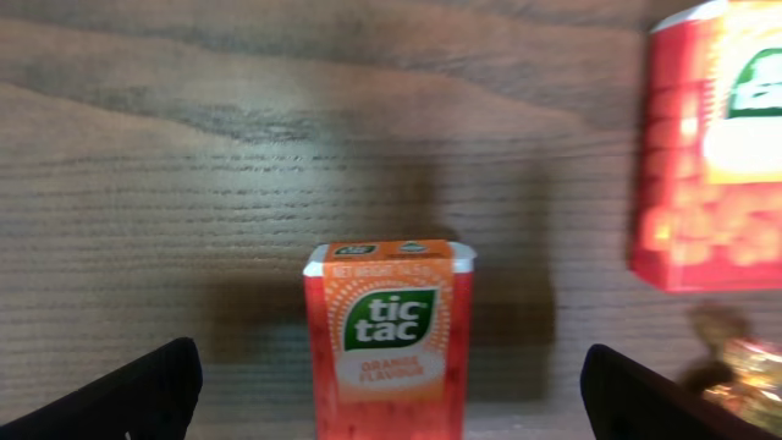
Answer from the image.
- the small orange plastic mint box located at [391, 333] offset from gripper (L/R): 0.002 metres to the right
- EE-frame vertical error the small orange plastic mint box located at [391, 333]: 0.012 metres up
